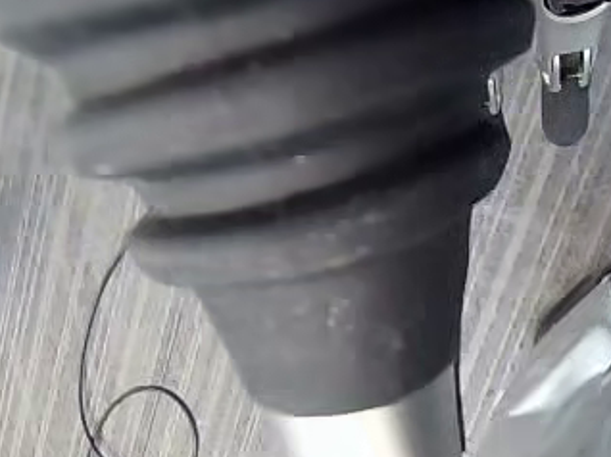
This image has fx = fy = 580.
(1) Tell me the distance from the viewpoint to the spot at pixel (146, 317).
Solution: 35.5 inches or so.
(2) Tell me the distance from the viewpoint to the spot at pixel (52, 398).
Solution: 38.1 inches or so.
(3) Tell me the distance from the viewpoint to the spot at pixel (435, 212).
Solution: 2.4 inches or so.
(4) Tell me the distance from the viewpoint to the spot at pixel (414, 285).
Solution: 2.5 inches or so.
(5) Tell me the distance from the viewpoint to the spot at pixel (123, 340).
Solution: 36.2 inches or so.
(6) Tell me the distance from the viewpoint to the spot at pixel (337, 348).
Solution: 2.6 inches or so.
